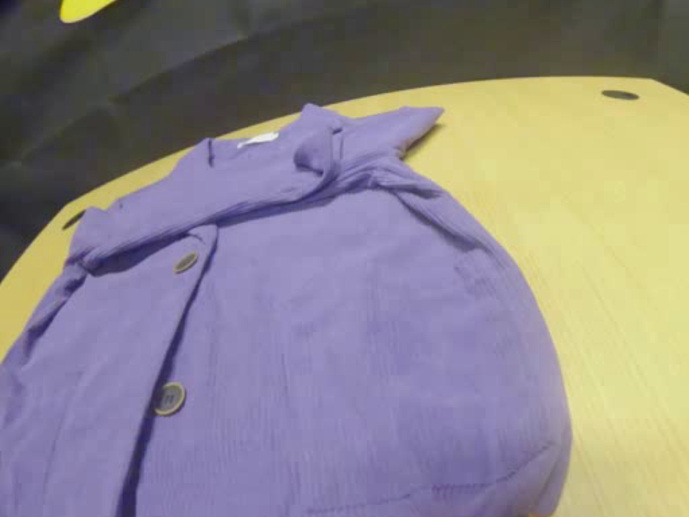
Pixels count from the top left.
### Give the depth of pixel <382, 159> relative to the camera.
344 millimeters

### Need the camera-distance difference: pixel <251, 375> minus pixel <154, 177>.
-452 millimeters

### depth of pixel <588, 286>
202 millimeters

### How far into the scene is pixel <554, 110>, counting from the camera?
444 millimeters

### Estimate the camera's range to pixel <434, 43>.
601 millimeters

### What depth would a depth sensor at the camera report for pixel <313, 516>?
140 millimeters

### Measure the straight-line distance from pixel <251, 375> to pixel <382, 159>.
216 millimeters

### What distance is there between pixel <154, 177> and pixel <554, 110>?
594 millimeters

